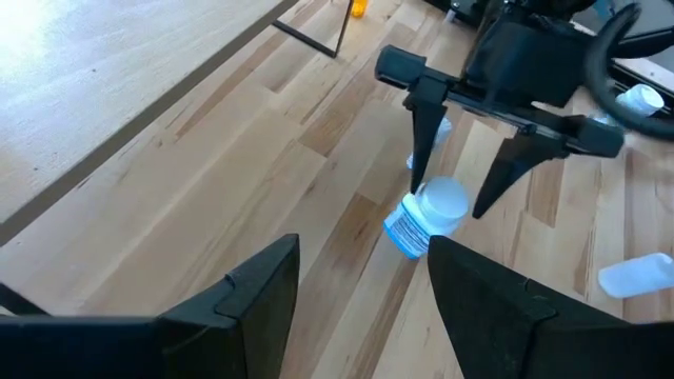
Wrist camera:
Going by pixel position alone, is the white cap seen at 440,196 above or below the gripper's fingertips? above
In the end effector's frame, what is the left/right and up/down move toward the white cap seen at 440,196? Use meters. 0.072 right; 0.043 down
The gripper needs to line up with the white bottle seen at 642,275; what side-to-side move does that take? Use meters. 0.289 right
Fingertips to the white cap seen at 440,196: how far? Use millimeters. 186
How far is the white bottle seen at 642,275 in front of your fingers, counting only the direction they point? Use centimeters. 19.0
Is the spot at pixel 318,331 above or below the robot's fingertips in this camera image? below
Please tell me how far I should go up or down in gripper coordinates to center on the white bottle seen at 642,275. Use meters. 0.135 down
